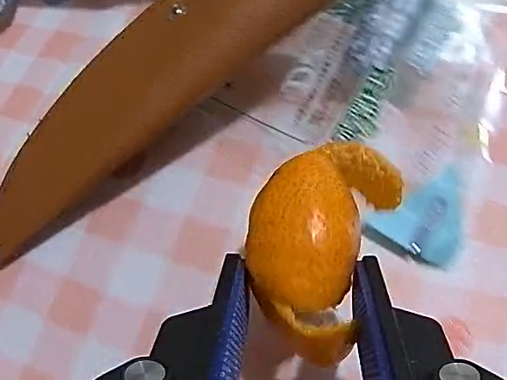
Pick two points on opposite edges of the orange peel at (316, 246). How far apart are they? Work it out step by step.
Physical size ≈ 2.5 cm
Edges: (249, 224), (356, 259)
Apparent size = √((356 − 249)² + (259 − 224)²) = 113 px
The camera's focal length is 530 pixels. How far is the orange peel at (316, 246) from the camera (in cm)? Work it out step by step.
Distance = focal length × physical size ÷ apparent size = 530 × 2.5 ÷ 113 = 11.7 cm
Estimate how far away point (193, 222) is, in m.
0.157
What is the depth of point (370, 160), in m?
0.131
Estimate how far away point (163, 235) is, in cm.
15.5
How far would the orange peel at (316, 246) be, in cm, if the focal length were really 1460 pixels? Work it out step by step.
Distance = focal length × physical size ÷ apparent size = 1460 × 2.5 ÷ 113 = 32.3 cm
